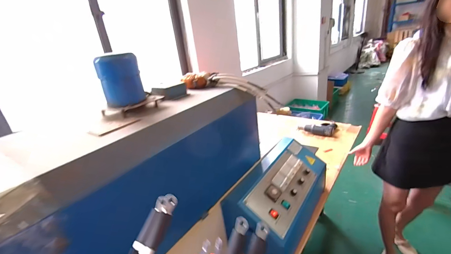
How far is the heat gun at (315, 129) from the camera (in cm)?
169.5
